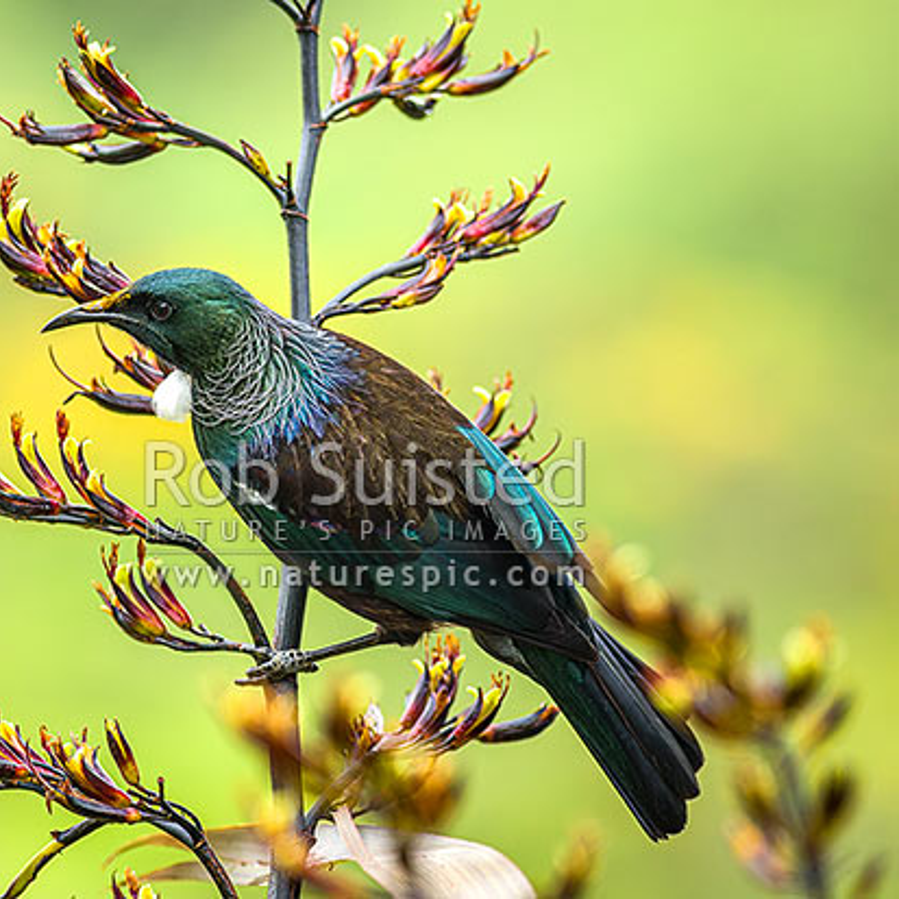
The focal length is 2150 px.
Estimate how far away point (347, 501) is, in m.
0.767
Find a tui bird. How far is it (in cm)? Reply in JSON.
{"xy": [397, 510], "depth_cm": 76.8}
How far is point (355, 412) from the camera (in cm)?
77.7
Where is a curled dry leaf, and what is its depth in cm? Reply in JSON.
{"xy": [368, 856], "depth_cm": 67.4}
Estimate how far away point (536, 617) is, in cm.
75.6
